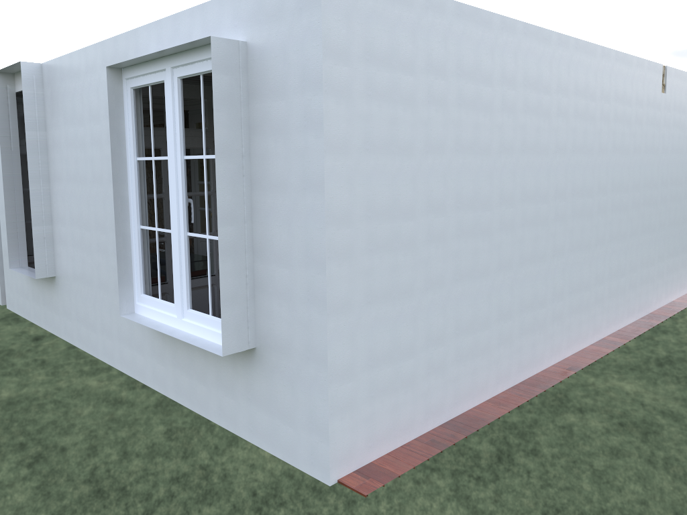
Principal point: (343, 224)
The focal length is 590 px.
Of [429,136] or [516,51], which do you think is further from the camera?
[516,51]

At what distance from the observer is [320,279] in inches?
135

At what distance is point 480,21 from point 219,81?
6.52 feet

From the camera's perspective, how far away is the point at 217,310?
20.9 ft

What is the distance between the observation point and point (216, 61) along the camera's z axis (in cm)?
360

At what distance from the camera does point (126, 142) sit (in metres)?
4.77

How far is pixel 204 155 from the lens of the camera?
13.2ft

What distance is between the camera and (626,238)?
660cm

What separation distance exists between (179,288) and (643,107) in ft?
17.9

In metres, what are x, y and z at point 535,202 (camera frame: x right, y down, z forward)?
(1.64, -0.19, 5.08)

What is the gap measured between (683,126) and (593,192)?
287 cm

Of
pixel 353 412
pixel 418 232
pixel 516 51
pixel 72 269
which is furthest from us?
pixel 72 269

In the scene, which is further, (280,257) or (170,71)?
(170,71)

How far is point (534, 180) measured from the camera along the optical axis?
5042 mm

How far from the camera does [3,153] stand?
7002 millimetres

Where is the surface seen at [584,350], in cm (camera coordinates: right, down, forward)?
(240, 126, 592)

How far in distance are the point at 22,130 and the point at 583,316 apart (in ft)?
24.4

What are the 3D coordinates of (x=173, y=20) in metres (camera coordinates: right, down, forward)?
(-1.25, -1.50, 4.36)

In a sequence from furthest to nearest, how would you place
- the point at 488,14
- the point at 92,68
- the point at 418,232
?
the point at 92,68 > the point at 488,14 > the point at 418,232

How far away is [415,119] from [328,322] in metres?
1.44

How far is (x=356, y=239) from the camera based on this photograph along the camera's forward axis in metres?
3.56

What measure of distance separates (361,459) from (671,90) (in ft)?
20.3

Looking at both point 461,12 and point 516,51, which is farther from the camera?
point 516,51
